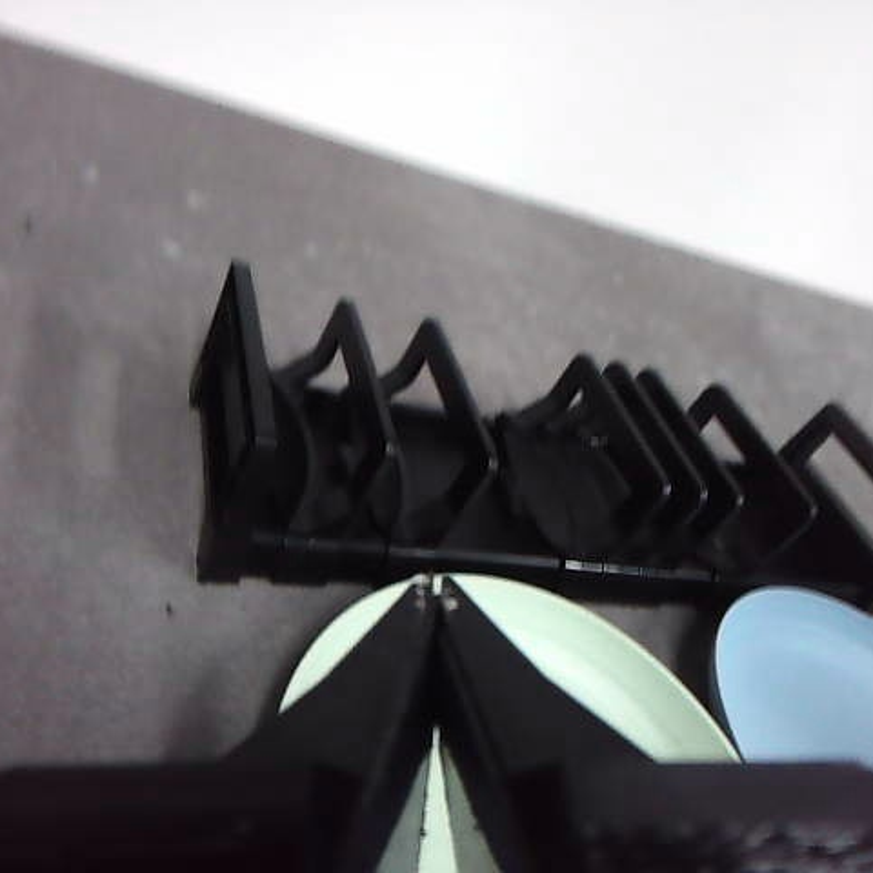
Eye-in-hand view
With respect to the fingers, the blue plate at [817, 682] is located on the right.
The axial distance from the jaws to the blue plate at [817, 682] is 25 centimeters.
